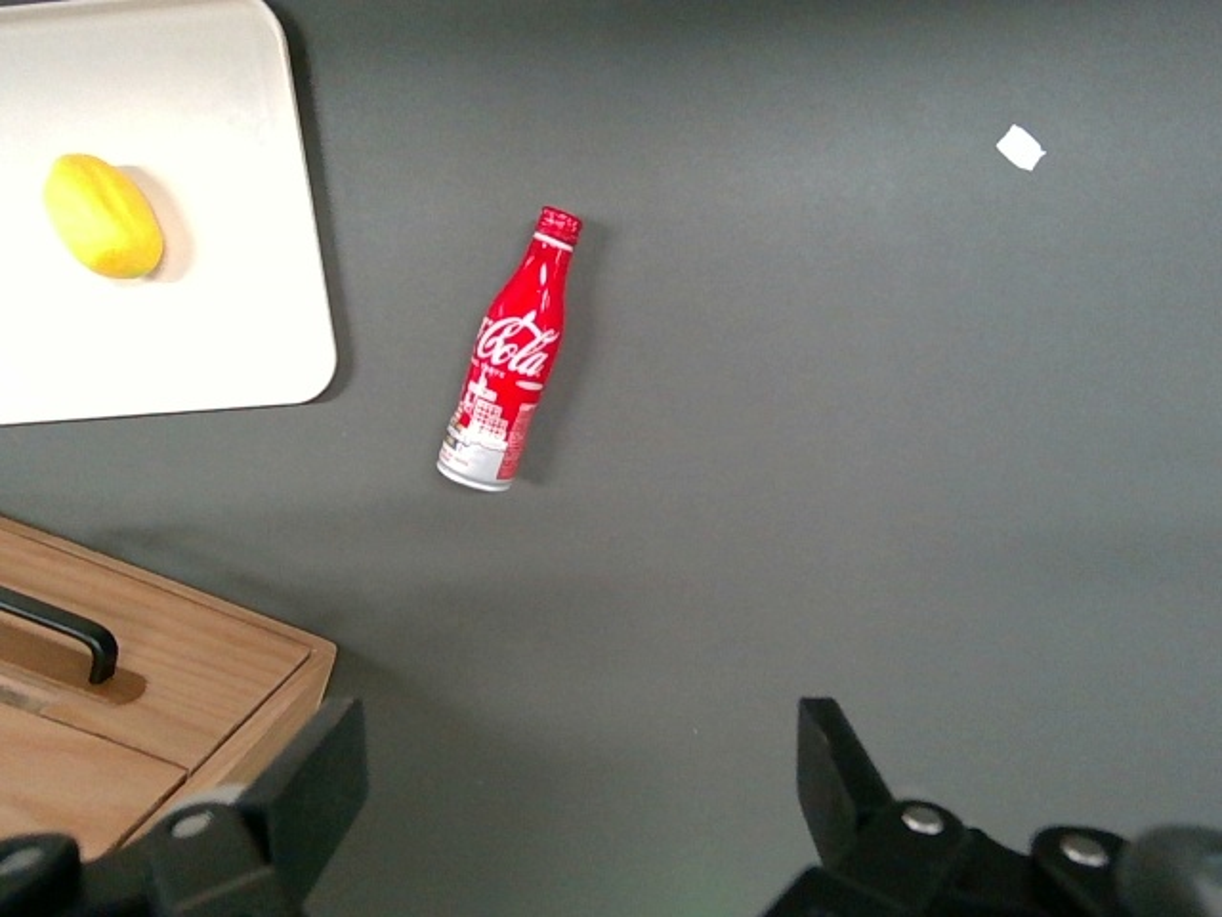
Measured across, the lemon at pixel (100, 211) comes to 5.6 centimeters.
